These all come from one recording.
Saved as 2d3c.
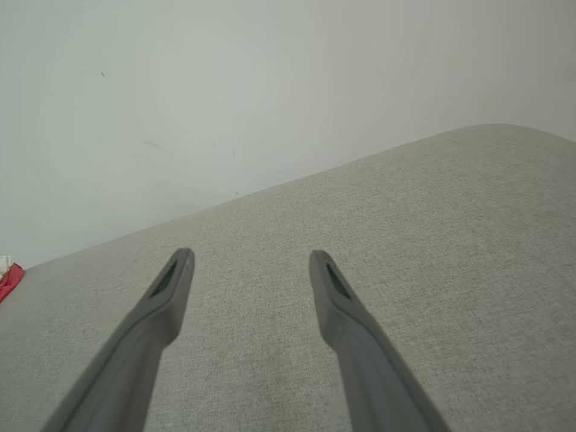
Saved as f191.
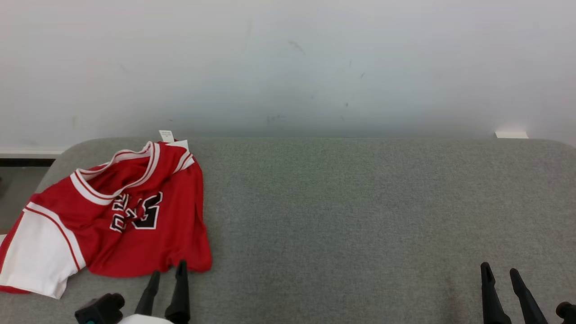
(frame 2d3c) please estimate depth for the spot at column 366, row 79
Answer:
59.9 centimetres
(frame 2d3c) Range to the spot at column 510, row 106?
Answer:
66.6 centimetres
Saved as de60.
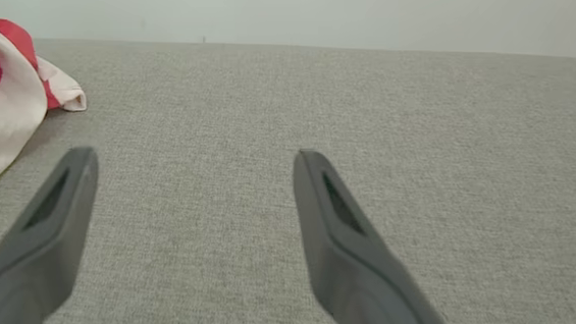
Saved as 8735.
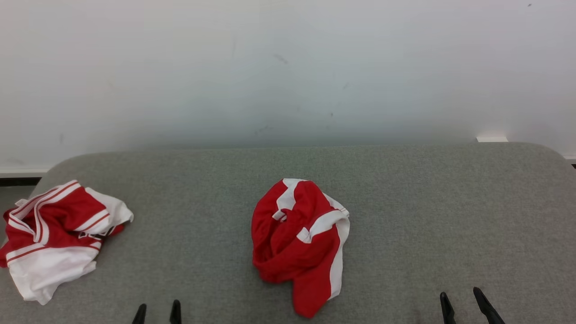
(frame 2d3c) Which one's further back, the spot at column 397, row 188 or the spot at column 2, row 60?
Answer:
the spot at column 2, row 60
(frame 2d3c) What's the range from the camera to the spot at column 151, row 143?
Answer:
61.7 centimetres
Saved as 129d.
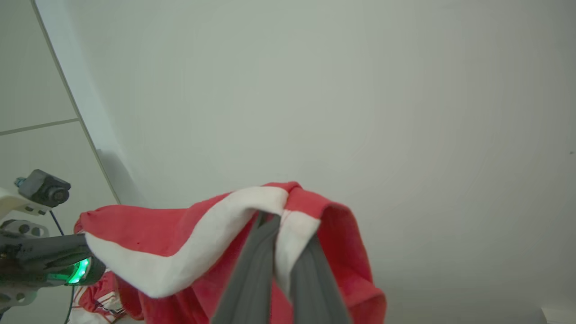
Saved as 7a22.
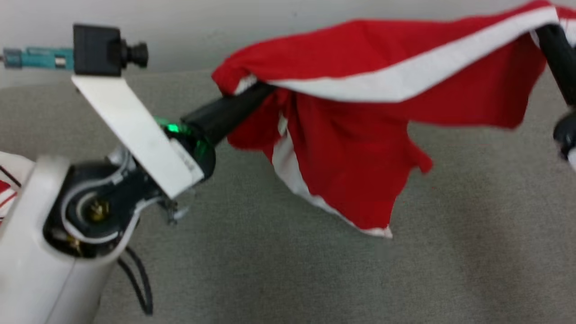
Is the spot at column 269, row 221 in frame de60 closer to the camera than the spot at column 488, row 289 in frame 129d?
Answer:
yes
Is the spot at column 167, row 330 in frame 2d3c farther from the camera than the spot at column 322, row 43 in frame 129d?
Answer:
no
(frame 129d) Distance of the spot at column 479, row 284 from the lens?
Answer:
50.9 centimetres
